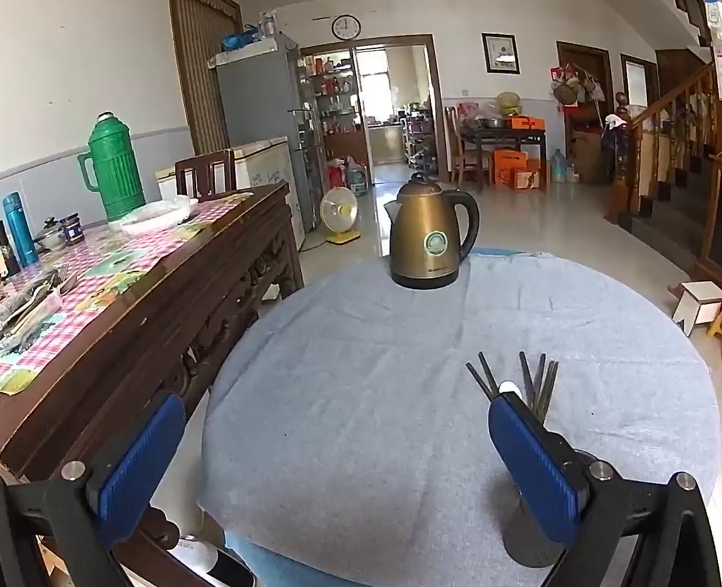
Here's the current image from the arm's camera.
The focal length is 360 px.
Question: What's the depth of the surface at (x=455, y=110) in this frame?
Answer: 401 cm

Question: The surface at (x=455, y=110) to the surface at (x=342, y=61), how far?
Answer: 156 cm

Question: Please estimate how far the surface at (x=208, y=98) lies from the surface at (x=264, y=154).
Answer: 112 cm

